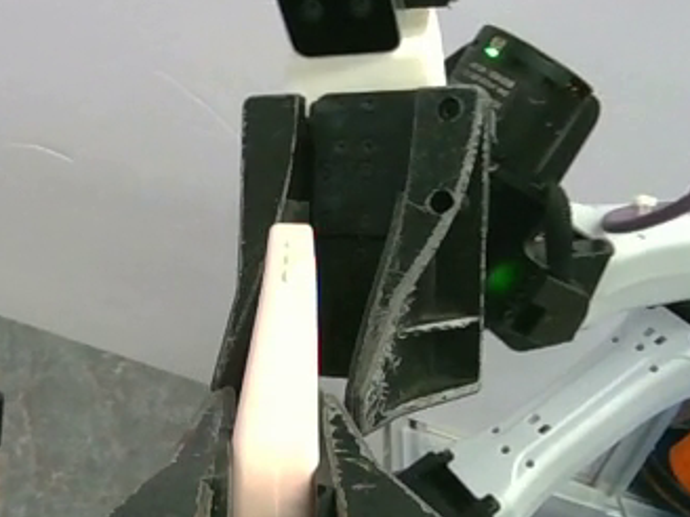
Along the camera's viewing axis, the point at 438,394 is twenty-six centimetres out.
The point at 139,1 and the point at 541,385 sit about fifty-five centimetres from each other.
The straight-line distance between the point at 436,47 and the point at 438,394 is thirteen centimetres.
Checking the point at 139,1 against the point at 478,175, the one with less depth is the point at 478,175.
